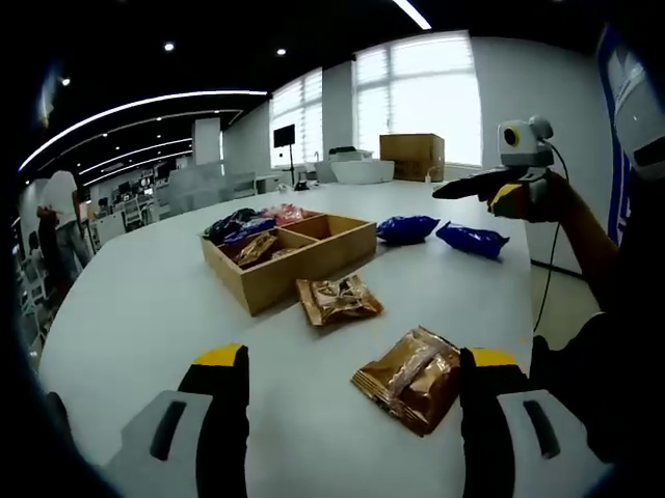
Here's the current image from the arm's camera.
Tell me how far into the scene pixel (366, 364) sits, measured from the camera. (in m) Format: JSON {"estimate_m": 0.14}
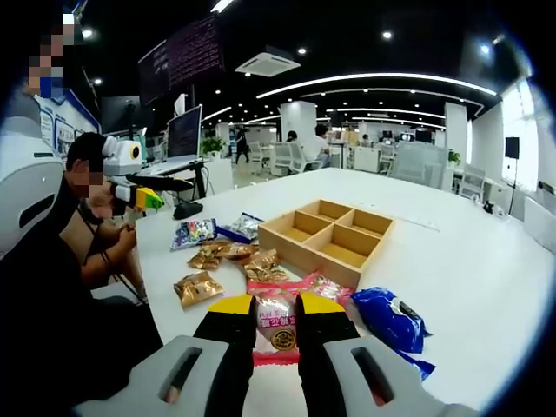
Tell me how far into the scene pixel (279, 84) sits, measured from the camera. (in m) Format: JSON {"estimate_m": 4.13}
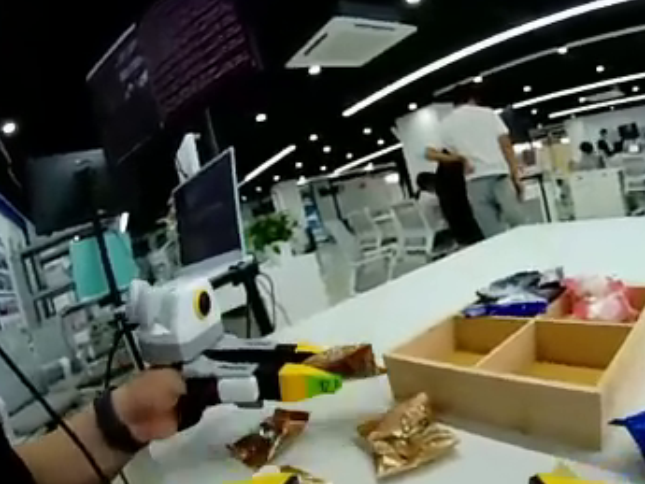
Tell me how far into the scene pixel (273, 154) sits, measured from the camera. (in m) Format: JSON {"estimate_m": 5.83}
